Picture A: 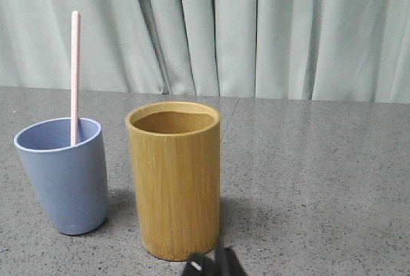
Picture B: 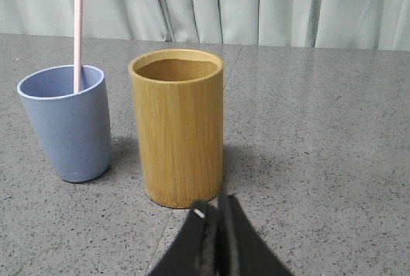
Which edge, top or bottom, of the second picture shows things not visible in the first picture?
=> bottom
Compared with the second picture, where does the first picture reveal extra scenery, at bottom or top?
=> top
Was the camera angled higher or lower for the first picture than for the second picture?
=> higher
